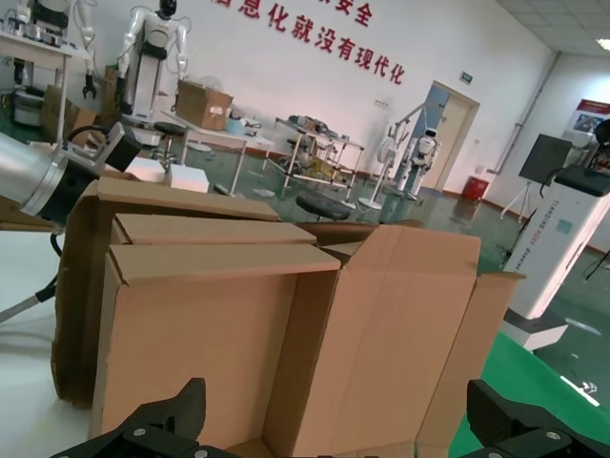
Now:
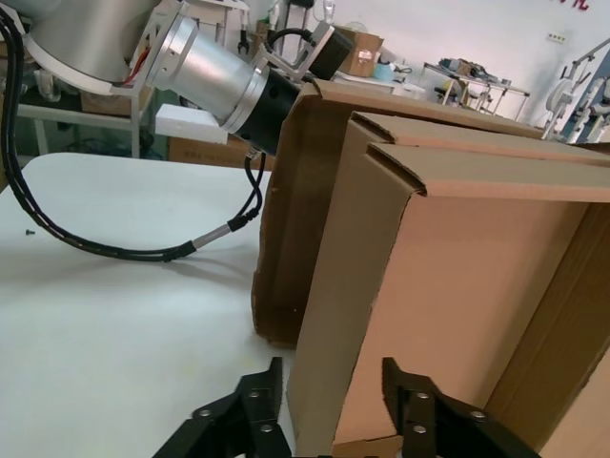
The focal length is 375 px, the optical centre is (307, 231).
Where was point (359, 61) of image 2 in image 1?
[211, 116]
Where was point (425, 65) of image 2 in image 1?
[277, 120]
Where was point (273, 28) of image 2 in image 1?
[122, 76]
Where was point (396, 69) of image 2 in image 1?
[247, 124]
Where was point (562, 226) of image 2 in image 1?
[283, 284]
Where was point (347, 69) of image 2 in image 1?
[199, 122]
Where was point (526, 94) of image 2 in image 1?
[361, 149]
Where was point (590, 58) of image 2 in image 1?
[407, 121]
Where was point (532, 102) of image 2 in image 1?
[369, 154]
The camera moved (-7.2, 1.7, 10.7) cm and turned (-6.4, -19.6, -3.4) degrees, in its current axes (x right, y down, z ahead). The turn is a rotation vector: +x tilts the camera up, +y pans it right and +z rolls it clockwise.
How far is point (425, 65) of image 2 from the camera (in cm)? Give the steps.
Same point in image 1: (277, 120)
Lens distortion: small
Without the rotation = (277, 120) rotated by (6.4, 19.6, 3.4) degrees = (418, 70)
Disparity in x = 418 - 425 = -7 px, too small to triangulate
Estimated depth ≈ 437.9 cm
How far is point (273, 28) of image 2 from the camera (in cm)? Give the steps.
Same point in image 1: (122, 76)
Lens distortion: small
Without the rotation = (122, 76) rotated by (6.4, 19.6, 3.4) degrees = (268, 36)
Disparity in y = 36 - 28 = 8 px, too small to triangulate
Estimated depth ≈ 380.3 cm
